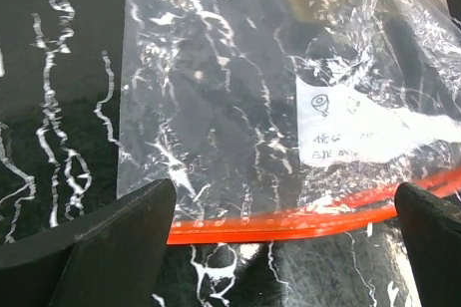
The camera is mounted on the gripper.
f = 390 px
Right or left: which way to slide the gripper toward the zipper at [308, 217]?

right

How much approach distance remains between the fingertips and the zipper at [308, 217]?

4.3 cm

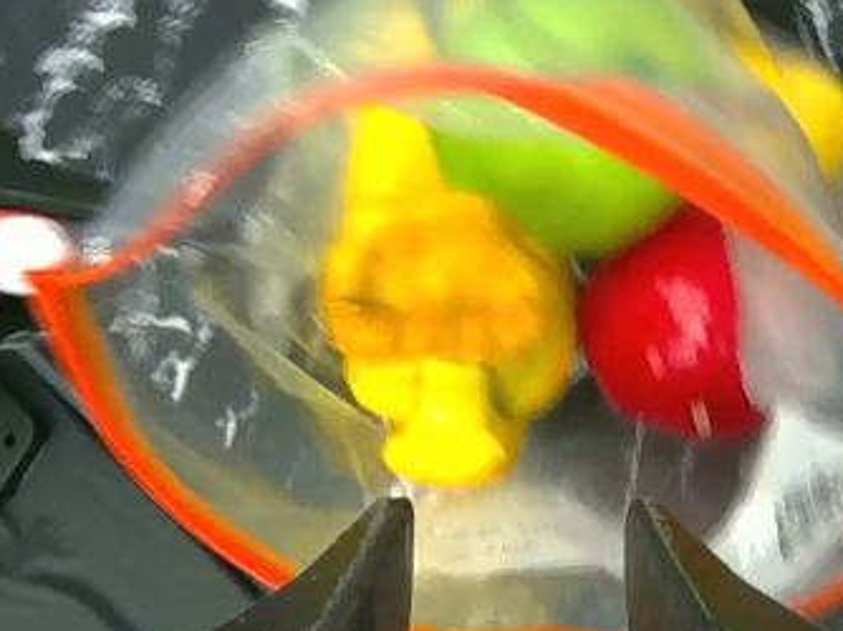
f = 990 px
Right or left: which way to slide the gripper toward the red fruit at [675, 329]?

right

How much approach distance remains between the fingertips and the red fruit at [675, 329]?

12.3 cm

